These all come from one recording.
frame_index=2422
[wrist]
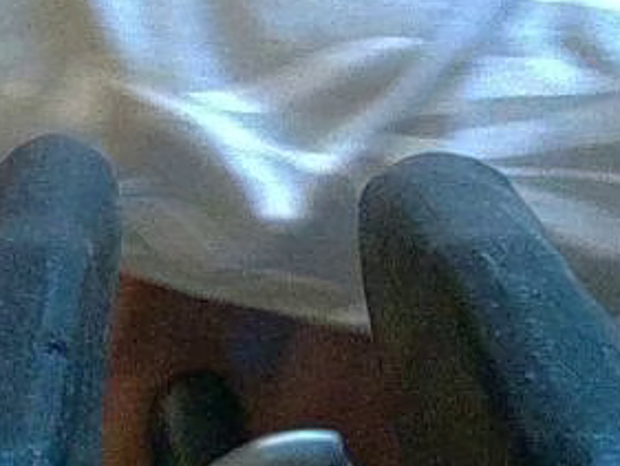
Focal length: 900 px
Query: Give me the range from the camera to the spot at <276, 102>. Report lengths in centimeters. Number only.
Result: 27.6
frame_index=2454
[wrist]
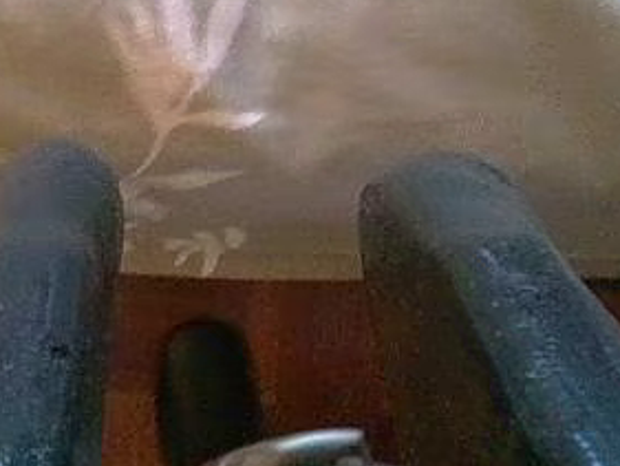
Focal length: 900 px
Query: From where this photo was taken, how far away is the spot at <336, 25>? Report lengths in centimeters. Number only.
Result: 27.0
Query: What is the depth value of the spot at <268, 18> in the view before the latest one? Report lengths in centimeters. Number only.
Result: 26.7
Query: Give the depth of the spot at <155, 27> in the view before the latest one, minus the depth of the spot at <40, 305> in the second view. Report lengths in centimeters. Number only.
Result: 19.8
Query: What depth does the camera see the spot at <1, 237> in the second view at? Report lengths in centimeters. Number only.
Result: 7.6
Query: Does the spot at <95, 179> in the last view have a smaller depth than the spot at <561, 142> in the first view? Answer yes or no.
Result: Yes
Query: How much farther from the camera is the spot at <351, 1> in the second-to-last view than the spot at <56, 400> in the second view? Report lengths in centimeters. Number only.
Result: 20.8
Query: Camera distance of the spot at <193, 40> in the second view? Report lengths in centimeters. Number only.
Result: 26.7
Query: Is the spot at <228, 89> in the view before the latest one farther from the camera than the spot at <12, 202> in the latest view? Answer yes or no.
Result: Yes
